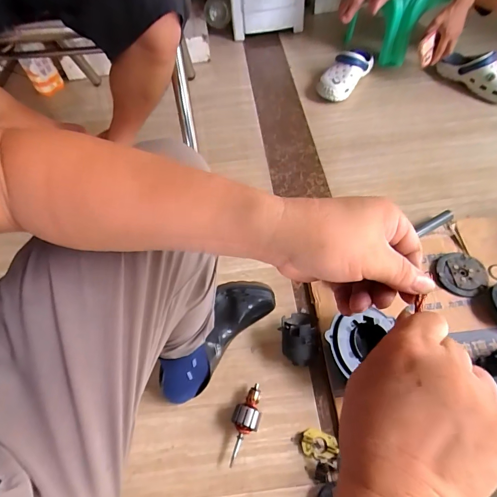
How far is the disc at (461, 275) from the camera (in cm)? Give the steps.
Edge pixels: (435, 275), (488, 275)
Real span ≈ 11.3 cm
Span in the image = 488 − 435 = 53 px
Focal length ≈ 350 px
Distance from the camera = focal length × real span ÷ span in the image = 350 × 11.3 ÷ 53 = 74.6 cm
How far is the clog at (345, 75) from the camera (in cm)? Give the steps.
Edge pixels: (364, 50), (323, 98)
Real span ≈ 22.0 cm
Span in the image = √((364 − 323)² + (98 − 50)²) = 63 px
Distance from the camera = focal length × real span ÷ span in the image = 350 × 22.0 ÷ 63 = 122.2 cm
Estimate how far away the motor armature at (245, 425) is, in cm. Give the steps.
Edge pixels: (251, 387), (231, 467)
Real span ≈ 14.6 cm
Span in the image = √((251 − 231)² + (467 − 387)²) = 82 px
Distance from the camera = focal length × real span ÷ span in the image = 350 × 14.6 ÷ 82 = 62.3 cm
